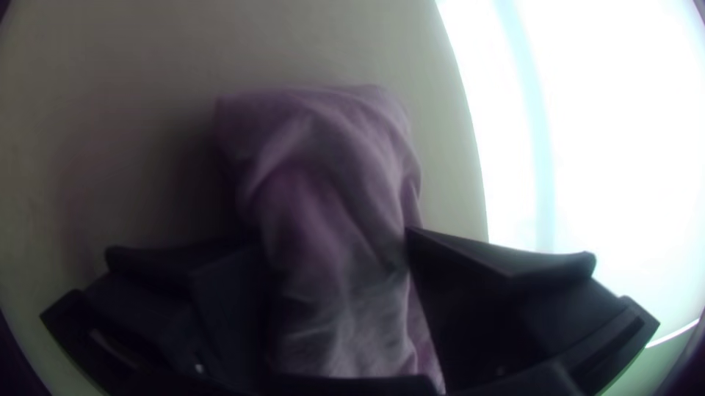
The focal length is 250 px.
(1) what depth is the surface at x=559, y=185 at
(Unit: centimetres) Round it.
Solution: Around 46 centimetres.
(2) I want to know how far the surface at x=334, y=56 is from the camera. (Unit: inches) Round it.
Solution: Around 5 inches.
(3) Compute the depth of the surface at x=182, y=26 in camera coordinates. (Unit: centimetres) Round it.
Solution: Around 6 centimetres.
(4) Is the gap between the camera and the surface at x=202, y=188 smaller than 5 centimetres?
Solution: No.
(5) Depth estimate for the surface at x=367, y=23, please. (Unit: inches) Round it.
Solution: Around 6 inches.
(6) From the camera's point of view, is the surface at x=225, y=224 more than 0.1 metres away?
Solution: No.
